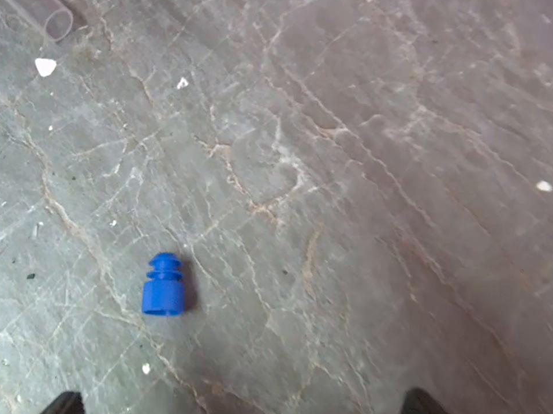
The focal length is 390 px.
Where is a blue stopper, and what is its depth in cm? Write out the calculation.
Pixel: (163, 292)
Edges: (163, 252), (163, 315)
Apparent span = 315 - 252 = 63 px
Real span ≈ 2.2 cm
Distance = focal length * real span / apparent span = 390 * 2.2 / 63 = 13.6 cm
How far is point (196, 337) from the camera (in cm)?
15.1
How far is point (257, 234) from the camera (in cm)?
16.5
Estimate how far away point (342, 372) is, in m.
0.155
